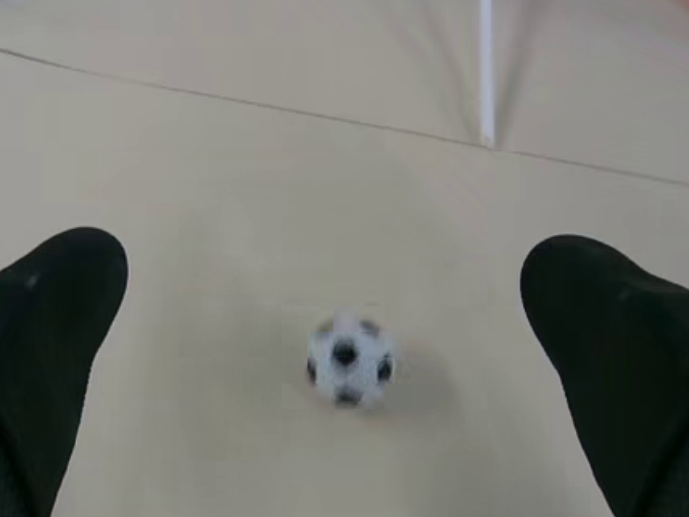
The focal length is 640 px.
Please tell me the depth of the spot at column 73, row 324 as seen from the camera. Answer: around 8.3 centimetres
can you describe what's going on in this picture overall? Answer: a small black and white ball sits on a pale, cream-colored surface, looking a little blurry. two dark gripper fingers come in from the left and right sides. near the top there's a thin dark line across the surface and a slim white rod-like thing.
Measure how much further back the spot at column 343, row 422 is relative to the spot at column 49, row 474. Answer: around 9.0 centimetres
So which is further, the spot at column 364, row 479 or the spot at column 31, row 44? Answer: the spot at column 31, row 44
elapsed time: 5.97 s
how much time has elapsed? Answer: 5.97 s have elapsed.
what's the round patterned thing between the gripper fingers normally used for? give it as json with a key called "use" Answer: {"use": "playing or kicking around, like in a game of soccer"}
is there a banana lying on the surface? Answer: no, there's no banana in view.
